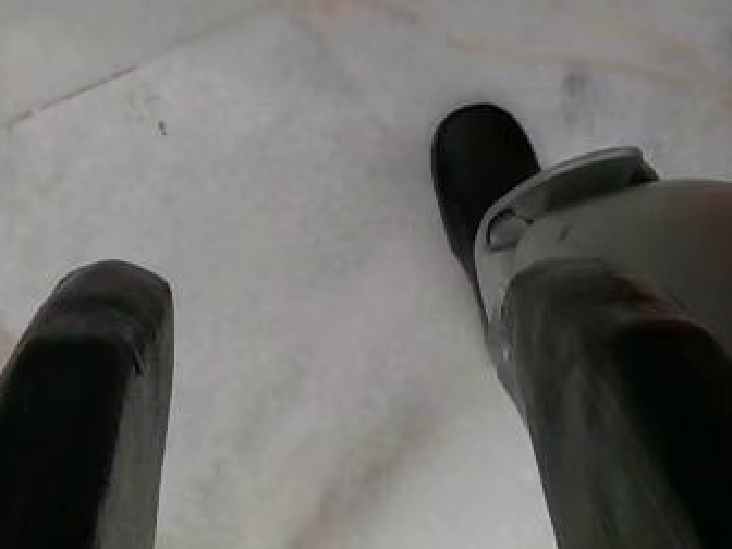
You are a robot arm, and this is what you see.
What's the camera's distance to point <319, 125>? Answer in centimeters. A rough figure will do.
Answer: around 62 cm
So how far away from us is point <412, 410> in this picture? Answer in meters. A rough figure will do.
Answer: around 0.65 m
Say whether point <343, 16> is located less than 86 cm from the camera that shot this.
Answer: yes
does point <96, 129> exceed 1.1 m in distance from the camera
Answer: no
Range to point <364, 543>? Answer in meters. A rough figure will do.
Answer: around 0.66 m
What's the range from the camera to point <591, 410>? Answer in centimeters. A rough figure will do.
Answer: around 8 cm
